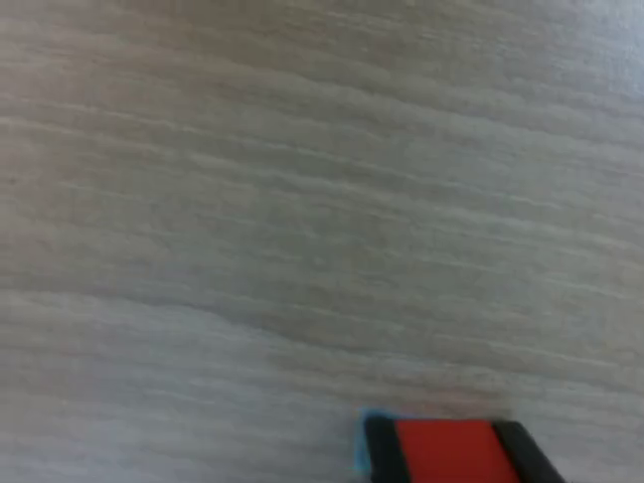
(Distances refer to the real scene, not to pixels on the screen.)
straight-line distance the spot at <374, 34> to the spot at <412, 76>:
1.2 cm.
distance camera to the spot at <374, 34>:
13.6 cm.
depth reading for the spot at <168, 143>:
14.1 cm.
